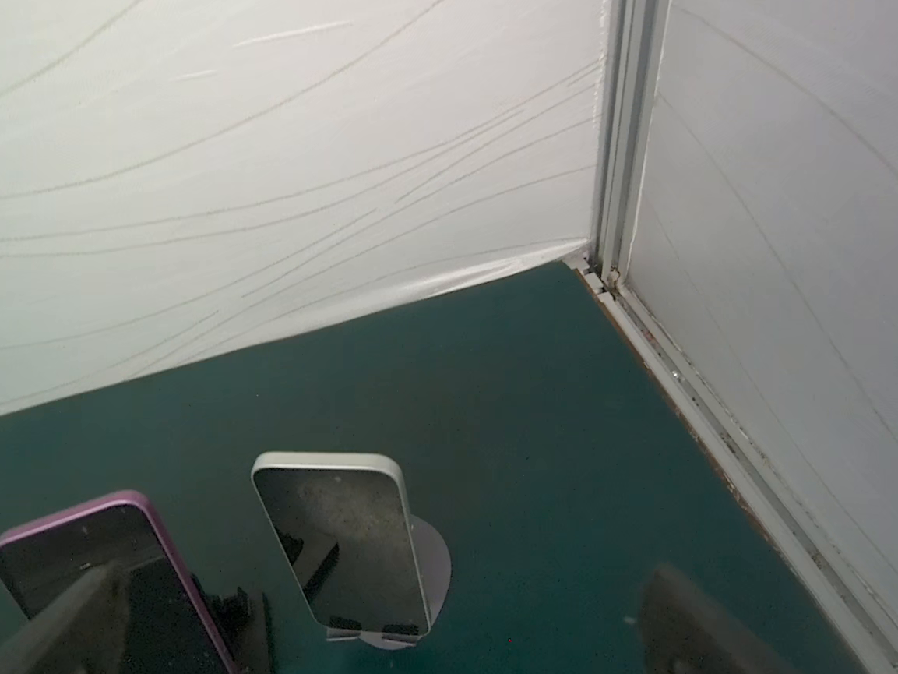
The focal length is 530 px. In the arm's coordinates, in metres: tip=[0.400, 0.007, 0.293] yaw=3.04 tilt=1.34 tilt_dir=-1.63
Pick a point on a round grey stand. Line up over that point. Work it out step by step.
Round grey stand: pixel (438, 565)
Where the gripper would land: below the picture
Gap right in the picture ≈ -0.009 m
Gap up in the picture ≈ 0.125 m
Picture right, in the arm's axes = (cos(yaw), sin(yaw)) = (cos(3.04), sin(3.04)) = (-0.995, 0.101)
Picture up, in the arm's axes = (-sin(yaw), cos(yaw)) = (-0.101, -0.995)
Move = gap right × picture right + gap up × picture up = -0.009 × (-0.995, 0.101) + 0.125 × (-0.101, -0.995) = (-0.004, -0.125) m
New position = tip + move = (0.400, 0.007) + (-0.004, -0.125) = (0.396, -0.118) m
Length of the move = √((-0.004)² + (-0.125)²) = 0.125 m
Lined up to begin with (within 0.02 m)? 0.125 ≥ 0.02, so no
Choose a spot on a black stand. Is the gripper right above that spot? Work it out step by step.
Black stand: pixel (255, 655)
Where the gripper would land: below the picture
Gap right in the picture ≈ -0.131 m
Gap up in the picture ≈ 0.079 m
Picture right, in the arm's axes = (cos(yaw), sin(yaw)) = (cos(3.04), sin(3.04)) = (-0.995, 0.101)
Picture up, in the arm's axes = (-sin(yaw), cos(yaw)) = (-0.101, -0.995)
Move = gap right × picture right + gap up × picture up = -0.131 × (-0.995, 0.101) + 0.079 × (-0.101, -0.995) = (0.122, -0.092) m
New position = tip + move = (0.400, 0.007) + (0.122, -0.092) = (0.522, -0.085) m
Length of the move = √(0.122² + (-0.092)²) = 0.153 m
Lined up (within 0.02 m)? 0.153 ≥ 0.02, so no
